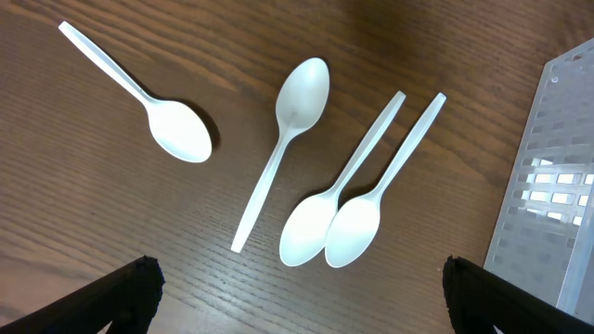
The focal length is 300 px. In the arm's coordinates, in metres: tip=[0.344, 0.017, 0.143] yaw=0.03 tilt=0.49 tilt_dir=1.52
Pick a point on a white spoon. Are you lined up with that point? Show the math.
White spoon: at (355, 223)
Where the gripper would land: (289, 216)
Offset right in the image ≈ 0.053 m
Offset up in the image ≈ -0.006 m
Image right, in the arm's axes = (cos(yaw), sin(yaw)) = (cos(0.03), sin(0.03)) = (1.000, 0.030)
Image up, in the arm's axes = (-sin(yaw), cos(yaw)) = (-0.030, 1.000)
Move = offset right × image right + offset up × image up = 0.053 × (1.000, 0.030) + (-0.006) × (-0.030, 1.000) = (0.053, -0.004) m
Target = tip + move = (0.344, 0.017) + (0.053, -0.004) = (0.397, 0.013) m
Length of the move = √(0.053² + (-0.004)²) = 0.053 m
Lined up (within 0.02 m)? 0.053 ≥ 0.02, so no
